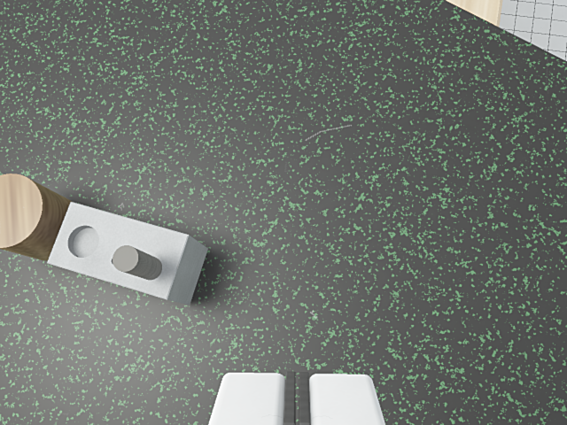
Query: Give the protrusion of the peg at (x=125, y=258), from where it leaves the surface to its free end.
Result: About 3 centimetres.
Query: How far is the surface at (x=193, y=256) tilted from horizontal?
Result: About 90 degrees.
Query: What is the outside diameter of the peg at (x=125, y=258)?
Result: About 1 centimetre.
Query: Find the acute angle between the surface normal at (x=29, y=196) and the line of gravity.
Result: About 0 degrees.
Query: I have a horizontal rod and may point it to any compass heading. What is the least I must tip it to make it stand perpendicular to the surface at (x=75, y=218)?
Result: About 90 degrees.
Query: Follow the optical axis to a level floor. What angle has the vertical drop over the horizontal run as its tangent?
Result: About 75 degrees.
